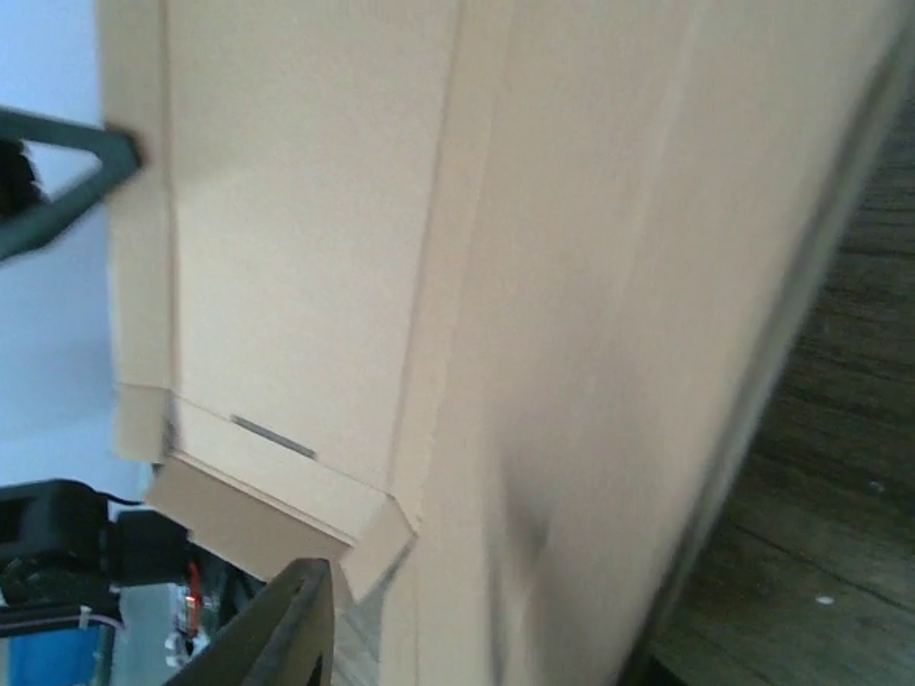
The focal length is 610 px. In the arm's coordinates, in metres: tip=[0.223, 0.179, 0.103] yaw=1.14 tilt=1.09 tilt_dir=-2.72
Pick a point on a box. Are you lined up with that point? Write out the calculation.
Box: at (421, 328)
Where the gripper would land if it went straight down: (746, 555)
Gap right in the picture: about -0.106 m
Gap up in the picture: about 0.078 m
Picture right, in the arm's axes = (cos(yaw), sin(yaw)) = (cos(1.14), sin(1.14)) = (0.418, 0.909)
Picture up, in the arm's axes = (-sin(yaw), cos(yaw)) = (-0.909, 0.418)
Move = gap right * picture right + gap up * picture up = -0.106 * (0.418, 0.909) + 0.078 * (-0.909, 0.418) = (-0.115, -0.064) m
Target = tip + move = (0.223, 0.179) + (-0.115, -0.064) = (0.108, 0.115) m
Length of the move = sqrt((-0.115)^2 + (-0.064)^2) = 0.132 m
Lined up (within 0.02 m)? 0.132 >= 0.02, so no
